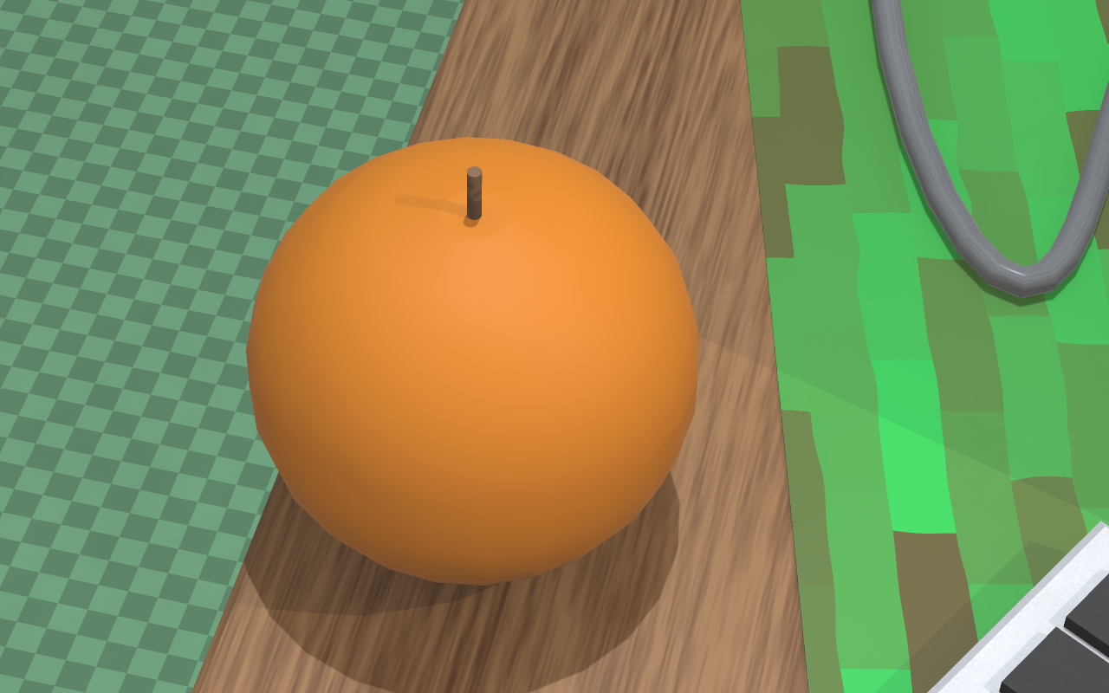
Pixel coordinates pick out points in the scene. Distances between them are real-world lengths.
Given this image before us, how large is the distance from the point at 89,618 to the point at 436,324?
110.4 cm

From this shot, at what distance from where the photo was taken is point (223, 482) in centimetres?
158.1

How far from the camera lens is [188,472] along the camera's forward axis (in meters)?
1.585

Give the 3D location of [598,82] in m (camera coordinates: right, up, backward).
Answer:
(0.009, 0.057, -0.589)

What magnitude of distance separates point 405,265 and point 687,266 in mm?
113

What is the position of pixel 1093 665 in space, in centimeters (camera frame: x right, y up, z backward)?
(9.3, -5.5, -46.9)

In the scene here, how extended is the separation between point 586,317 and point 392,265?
3.3 centimetres

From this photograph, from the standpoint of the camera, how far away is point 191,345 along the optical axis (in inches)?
64.98

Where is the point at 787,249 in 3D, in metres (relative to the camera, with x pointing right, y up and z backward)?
(0.048, 0.020, -0.556)

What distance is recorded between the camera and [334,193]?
1.553 feet

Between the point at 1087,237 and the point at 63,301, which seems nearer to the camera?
the point at 1087,237

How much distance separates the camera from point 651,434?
0.464 meters

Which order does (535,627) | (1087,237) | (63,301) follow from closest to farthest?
(535,627) → (1087,237) → (63,301)

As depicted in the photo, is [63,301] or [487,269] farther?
[63,301]

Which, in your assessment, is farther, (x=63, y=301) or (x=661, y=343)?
(x=63, y=301)

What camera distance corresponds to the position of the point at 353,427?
1.485ft

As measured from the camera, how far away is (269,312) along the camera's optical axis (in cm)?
46.8

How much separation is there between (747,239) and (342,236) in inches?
4.86

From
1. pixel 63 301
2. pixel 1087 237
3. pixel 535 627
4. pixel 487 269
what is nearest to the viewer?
pixel 487 269

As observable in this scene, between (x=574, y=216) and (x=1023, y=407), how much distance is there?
0.381 ft

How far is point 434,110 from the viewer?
58.2cm

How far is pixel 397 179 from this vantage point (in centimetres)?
46.6
